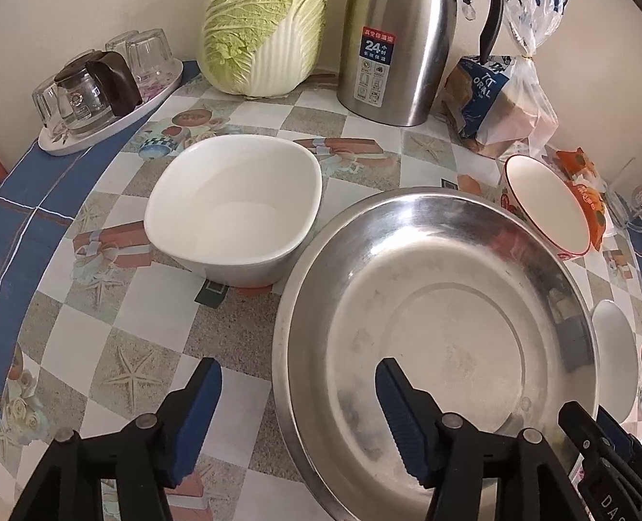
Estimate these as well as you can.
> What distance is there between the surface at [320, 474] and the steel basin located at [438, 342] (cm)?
approximately 10.9 cm
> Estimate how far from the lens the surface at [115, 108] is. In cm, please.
approximately 28.6 cm
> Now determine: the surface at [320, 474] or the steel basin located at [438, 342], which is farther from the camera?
the steel basin located at [438, 342]
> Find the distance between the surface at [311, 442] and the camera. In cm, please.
approximately 11.6 cm
